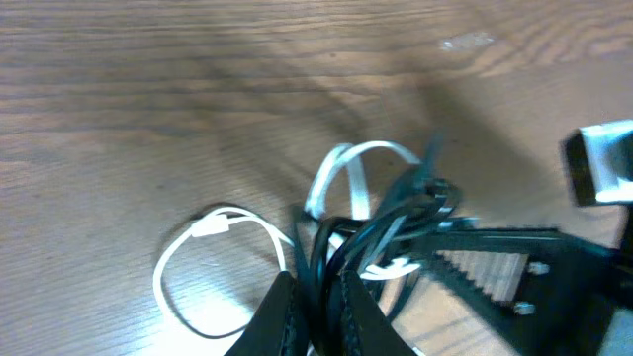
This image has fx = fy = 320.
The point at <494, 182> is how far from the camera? Close to 36.6 cm.
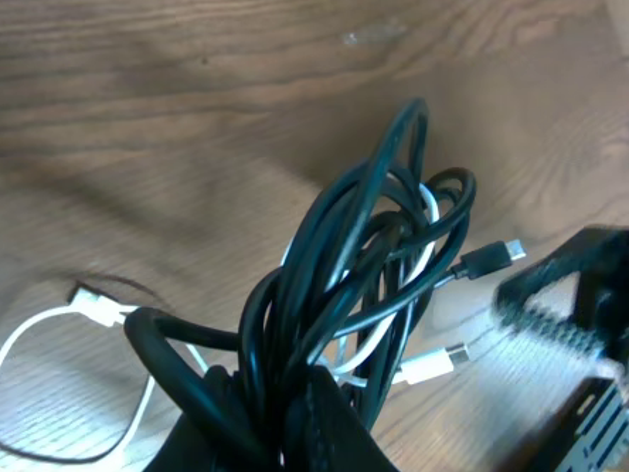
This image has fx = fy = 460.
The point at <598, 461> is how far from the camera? Close to 50.2 cm.
